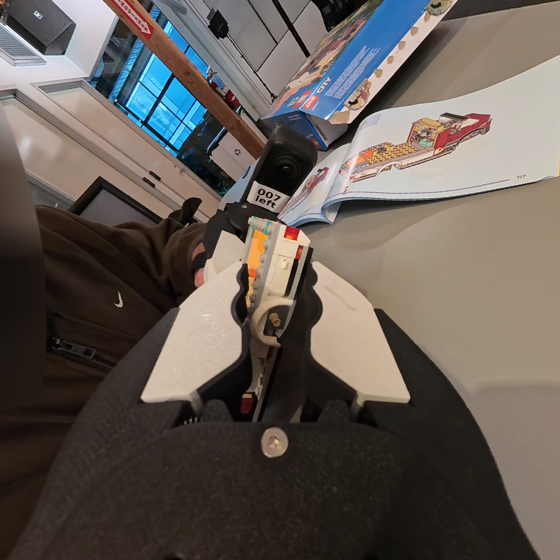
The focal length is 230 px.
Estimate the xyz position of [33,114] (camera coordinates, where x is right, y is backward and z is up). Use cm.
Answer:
(-249.7, -238.2, 168.1)

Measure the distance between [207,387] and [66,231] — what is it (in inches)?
14.81

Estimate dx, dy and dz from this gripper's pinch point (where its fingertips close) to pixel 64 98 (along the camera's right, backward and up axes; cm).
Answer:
(-253.0, -260.9, 212.3)

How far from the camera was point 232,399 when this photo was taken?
7.5cm

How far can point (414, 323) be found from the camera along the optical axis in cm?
15.9

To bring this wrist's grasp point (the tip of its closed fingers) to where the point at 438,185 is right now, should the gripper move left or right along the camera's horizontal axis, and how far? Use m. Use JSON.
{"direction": "right", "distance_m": 0.131}

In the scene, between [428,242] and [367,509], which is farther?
[428,242]

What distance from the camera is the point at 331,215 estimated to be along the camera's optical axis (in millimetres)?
278

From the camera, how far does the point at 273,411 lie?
0.20 metres

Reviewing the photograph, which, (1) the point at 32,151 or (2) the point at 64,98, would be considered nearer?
(1) the point at 32,151

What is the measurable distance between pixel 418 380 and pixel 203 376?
0.06m

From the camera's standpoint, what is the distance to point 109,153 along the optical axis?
8.759ft

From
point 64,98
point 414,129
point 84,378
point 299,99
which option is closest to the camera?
point 414,129

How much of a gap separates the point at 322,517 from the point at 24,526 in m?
0.29

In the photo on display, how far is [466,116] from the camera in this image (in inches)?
8.31

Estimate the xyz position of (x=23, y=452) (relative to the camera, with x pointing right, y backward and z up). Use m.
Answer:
(-0.217, -0.199, -0.146)

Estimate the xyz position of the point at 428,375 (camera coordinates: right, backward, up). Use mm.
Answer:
(43, -68, -27)

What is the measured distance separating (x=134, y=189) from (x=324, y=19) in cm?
359.7

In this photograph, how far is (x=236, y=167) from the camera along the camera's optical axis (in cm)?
375.7

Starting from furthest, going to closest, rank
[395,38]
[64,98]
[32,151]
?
[64,98], [32,151], [395,38]

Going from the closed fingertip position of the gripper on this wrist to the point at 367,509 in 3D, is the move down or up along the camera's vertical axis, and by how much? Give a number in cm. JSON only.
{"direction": "down", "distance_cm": 4.9}

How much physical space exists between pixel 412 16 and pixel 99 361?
54.8cm

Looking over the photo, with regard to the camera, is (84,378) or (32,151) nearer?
(84,378)

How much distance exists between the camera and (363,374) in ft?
0.22

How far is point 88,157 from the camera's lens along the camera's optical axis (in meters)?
2.59

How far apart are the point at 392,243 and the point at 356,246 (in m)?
0.04

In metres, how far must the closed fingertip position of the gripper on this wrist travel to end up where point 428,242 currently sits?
0.12
